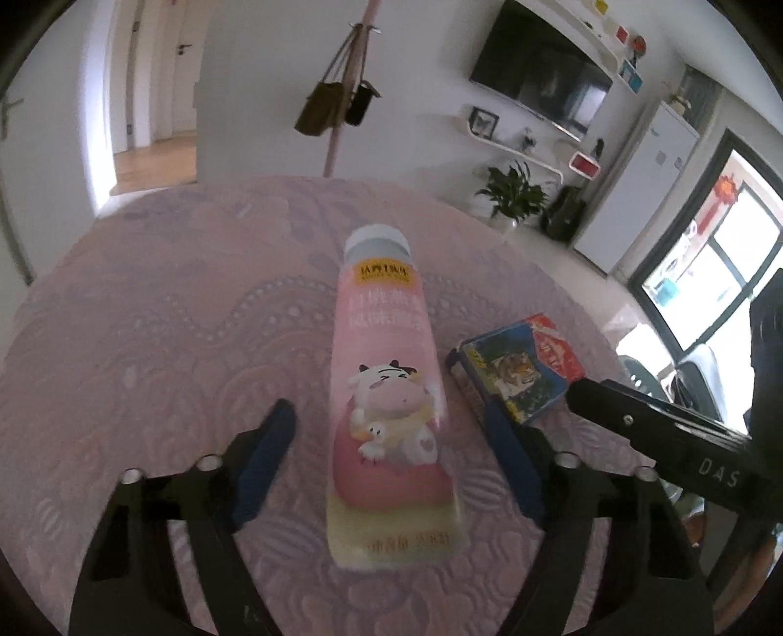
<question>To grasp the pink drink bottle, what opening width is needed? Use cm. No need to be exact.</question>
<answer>4</answer>
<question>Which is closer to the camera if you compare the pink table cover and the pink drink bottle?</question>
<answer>pink drink bottle</answer>
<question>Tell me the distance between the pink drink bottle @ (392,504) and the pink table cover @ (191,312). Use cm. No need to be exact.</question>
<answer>15</answer>
